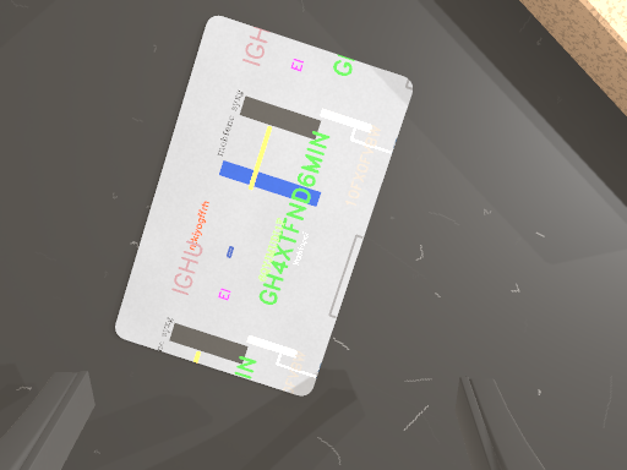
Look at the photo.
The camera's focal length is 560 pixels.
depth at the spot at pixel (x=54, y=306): 15 cm
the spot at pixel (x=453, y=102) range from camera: 14 cm
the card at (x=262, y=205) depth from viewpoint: 14 cm
